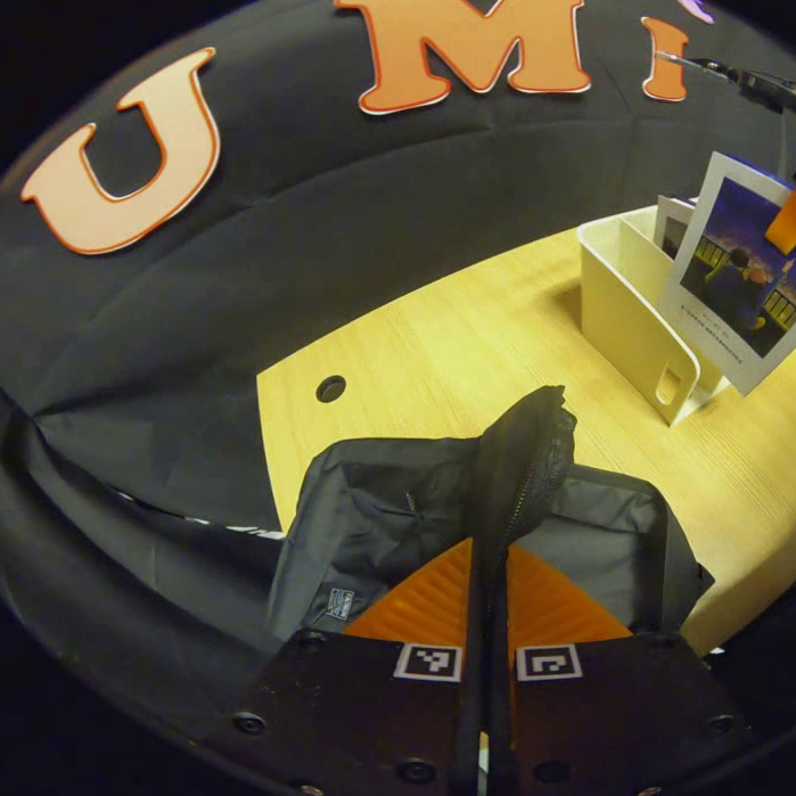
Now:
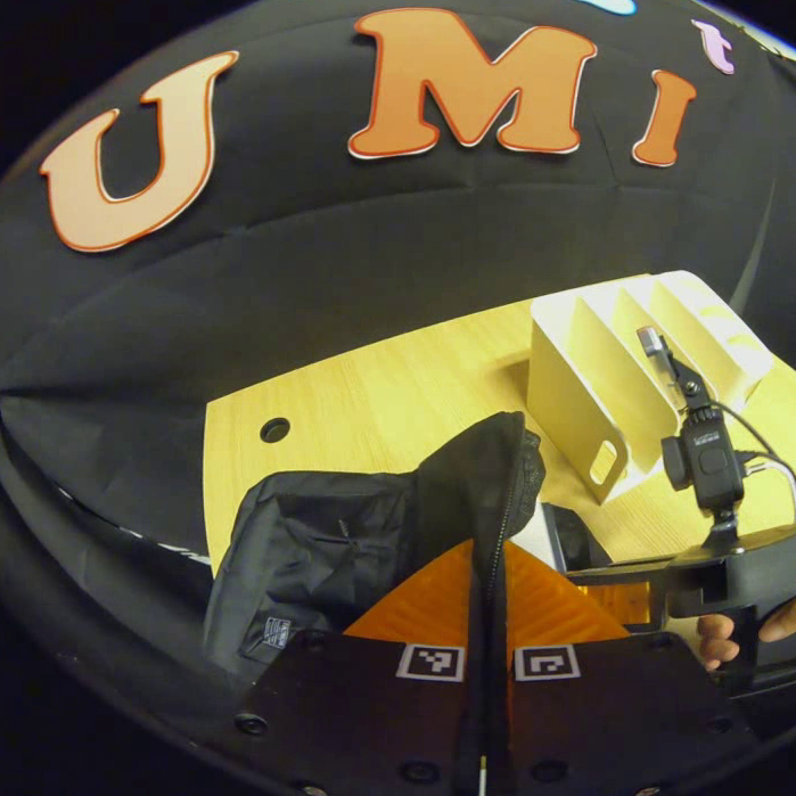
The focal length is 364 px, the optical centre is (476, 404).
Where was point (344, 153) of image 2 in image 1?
[357, 111]
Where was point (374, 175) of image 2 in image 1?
[391, 129]
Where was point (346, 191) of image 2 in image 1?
[367, 147]
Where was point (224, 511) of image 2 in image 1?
[291, 482]
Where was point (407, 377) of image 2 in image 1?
[458, 320]
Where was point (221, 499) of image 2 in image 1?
[286, 469]
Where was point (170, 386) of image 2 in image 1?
[215, 366]
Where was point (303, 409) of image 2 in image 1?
[356, 363]
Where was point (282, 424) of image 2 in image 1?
[338, 381]
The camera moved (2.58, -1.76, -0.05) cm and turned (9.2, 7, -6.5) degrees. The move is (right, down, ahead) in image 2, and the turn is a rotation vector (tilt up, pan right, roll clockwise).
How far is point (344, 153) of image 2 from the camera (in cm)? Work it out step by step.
Match in image 1: (357, 111)
Lens distortion: too large to triangulate
Depth by eye ~ 32.6 cm
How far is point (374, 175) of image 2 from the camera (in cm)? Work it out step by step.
Match in image 1: (391, 129)
Lens distortion: too large to triangulate
Depth by eye ~ 37.2 cm
